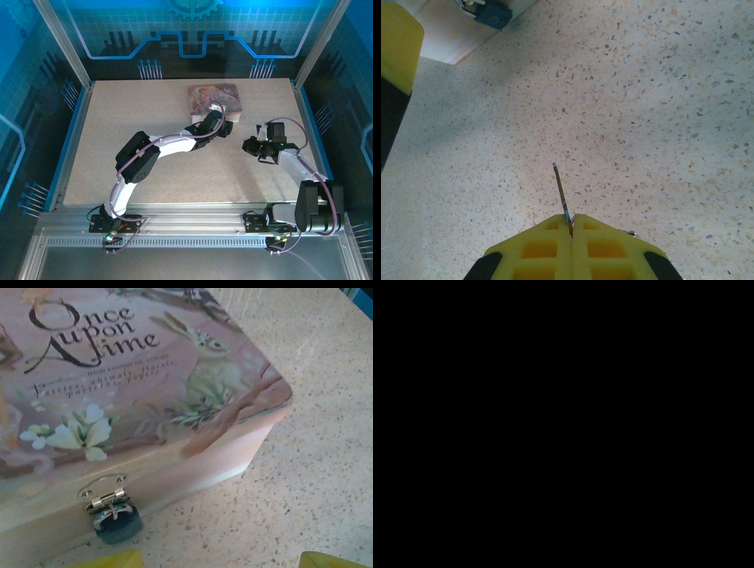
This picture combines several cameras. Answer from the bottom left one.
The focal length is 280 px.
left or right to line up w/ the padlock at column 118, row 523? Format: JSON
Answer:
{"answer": "left"}
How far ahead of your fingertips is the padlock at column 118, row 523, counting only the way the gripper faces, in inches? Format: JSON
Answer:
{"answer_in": 2.0}
